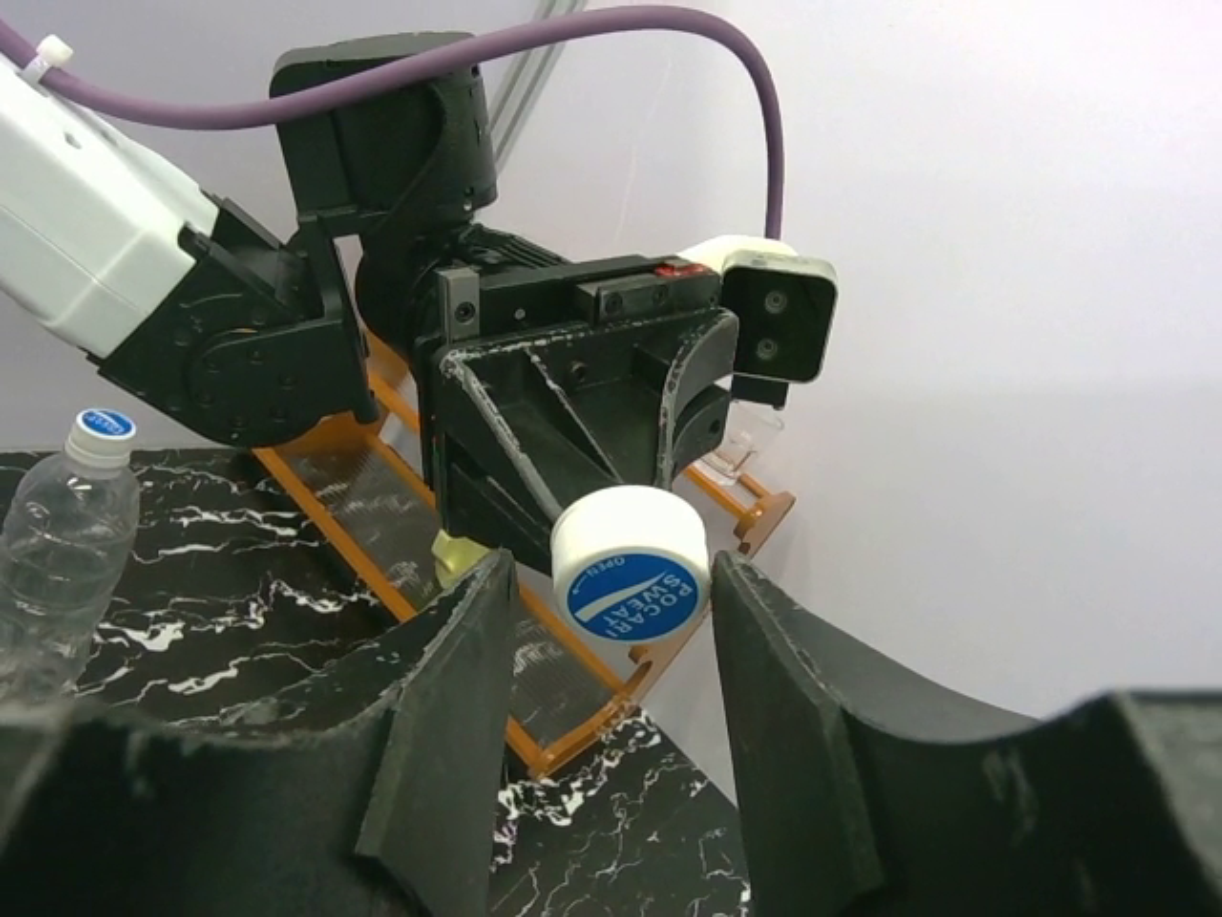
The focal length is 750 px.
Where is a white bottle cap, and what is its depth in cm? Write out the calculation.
Location: (631, 553)
Endpoints: (552, 564), (709, 564)
Apparent size = 709 − 552 = 157 px
Actual size ≈ 2.8 cm
Distance = focal length × actual size ÷ apparent size = 750 × 2.8 ÷ 157 = 13.4 cm
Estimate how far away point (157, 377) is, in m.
0.245
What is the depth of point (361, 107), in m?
0.230
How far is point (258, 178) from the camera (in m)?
0.718
